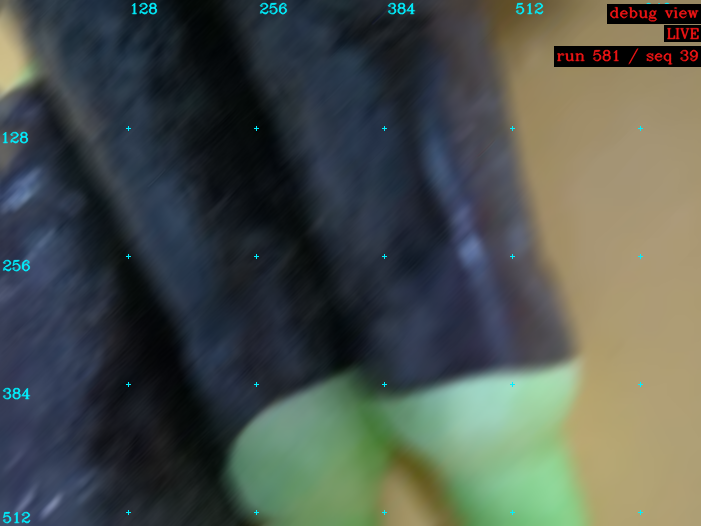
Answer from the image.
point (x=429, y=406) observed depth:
0.066 m
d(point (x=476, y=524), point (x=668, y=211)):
0.042 m
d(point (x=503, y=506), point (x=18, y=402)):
0.062 m
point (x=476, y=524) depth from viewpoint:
0.074 m
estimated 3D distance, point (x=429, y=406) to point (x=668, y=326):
0.029 m
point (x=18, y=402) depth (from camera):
0.073 m
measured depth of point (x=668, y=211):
0.071 m
